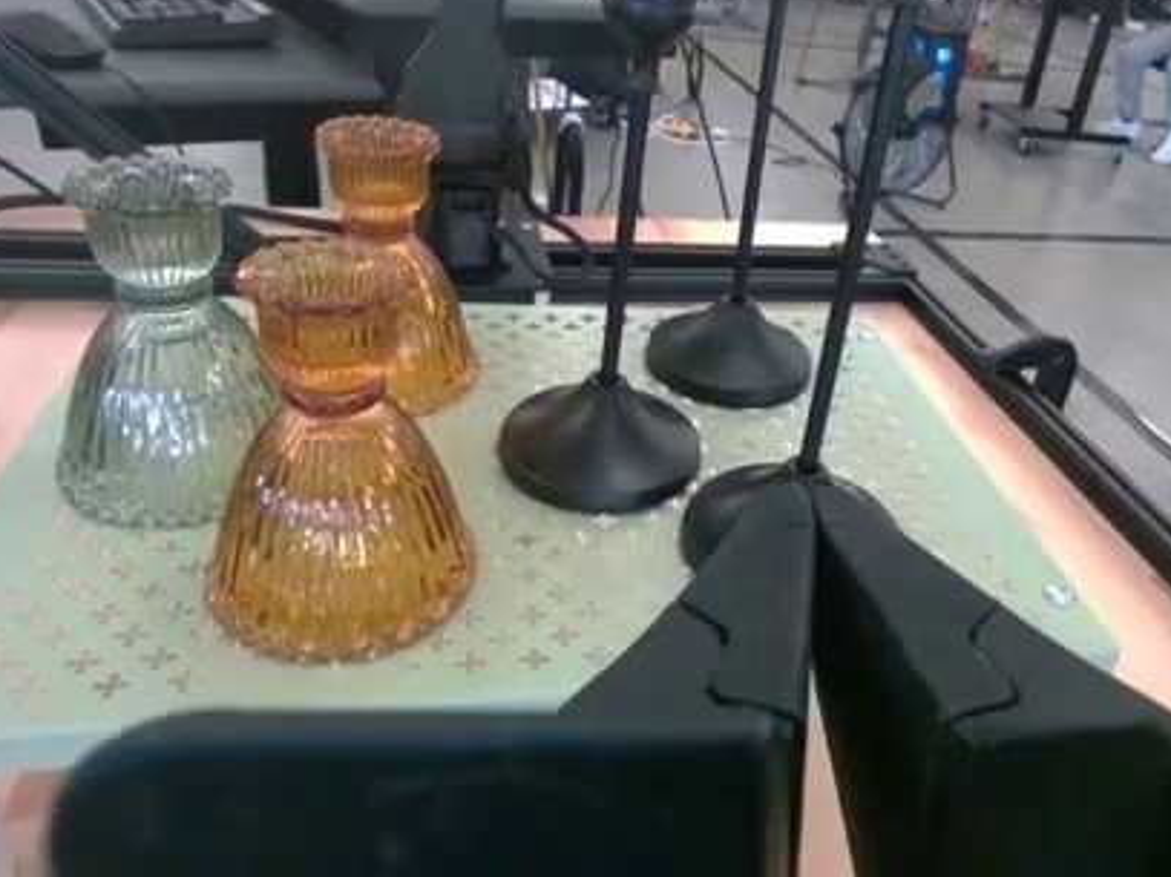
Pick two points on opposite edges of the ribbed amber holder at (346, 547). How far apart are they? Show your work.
True size ≈ 10.1 cm
Edges: (340, 240), (340, 659)
Size in pixels = 659 - 240 = 419 px
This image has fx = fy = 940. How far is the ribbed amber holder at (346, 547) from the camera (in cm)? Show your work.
Depth = focal length · true size / size in pixels = 940 · 10.1 / 419 = 22.7 cm
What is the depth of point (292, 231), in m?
0.734
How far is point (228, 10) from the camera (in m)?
1.015
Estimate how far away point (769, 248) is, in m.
0.834
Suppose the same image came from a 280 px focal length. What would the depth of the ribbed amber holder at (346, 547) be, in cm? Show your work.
Depth = focal length · true size / size in pixels = 280 · 10.1 / 419 = 6.7 cm
